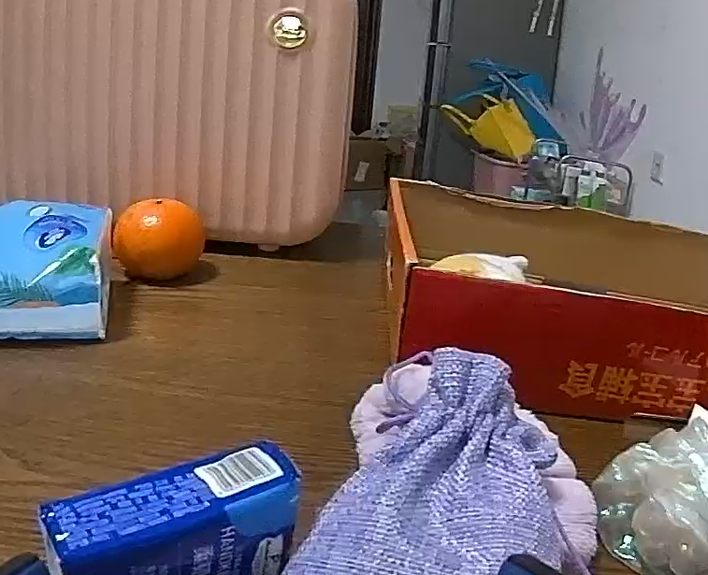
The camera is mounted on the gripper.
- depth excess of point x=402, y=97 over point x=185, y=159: 425 cm.
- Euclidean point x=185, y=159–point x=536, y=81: 233 cm.
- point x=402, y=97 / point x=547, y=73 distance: 189 cm.
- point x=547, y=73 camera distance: 299 cm.
